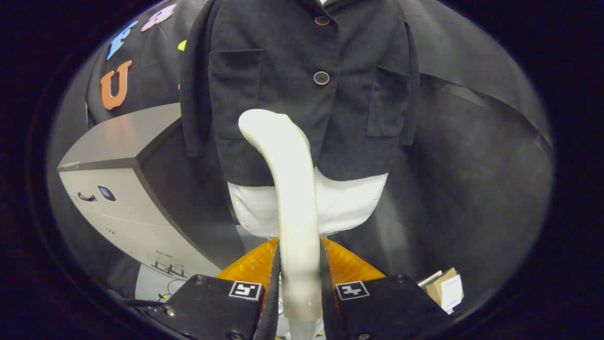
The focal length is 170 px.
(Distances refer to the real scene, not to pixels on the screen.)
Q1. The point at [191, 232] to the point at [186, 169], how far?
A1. From the point at [191, 232] to the point at [186, 169] it is 139 millimeters.

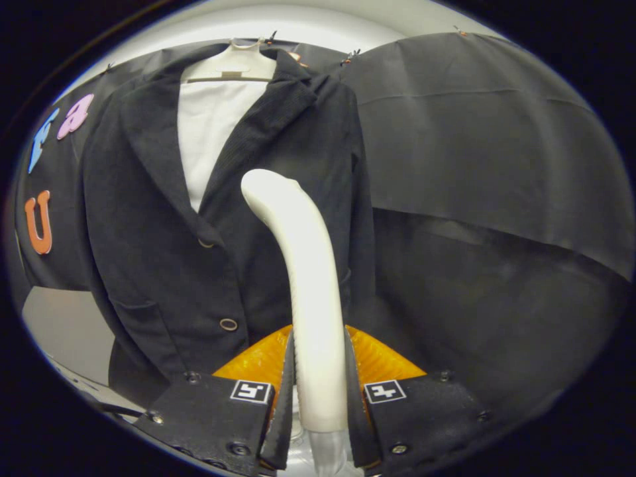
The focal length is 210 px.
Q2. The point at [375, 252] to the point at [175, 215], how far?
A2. From the point at [375, 252] to the point at [175, 215] it is 532 millimeters.

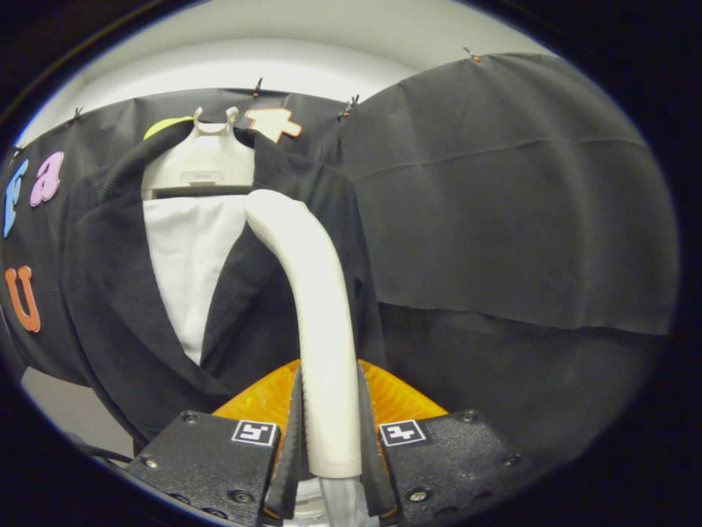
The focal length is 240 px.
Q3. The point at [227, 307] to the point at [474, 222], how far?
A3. From the point at [227, 307] to the point at [474, 222] it is 422 millimeters.

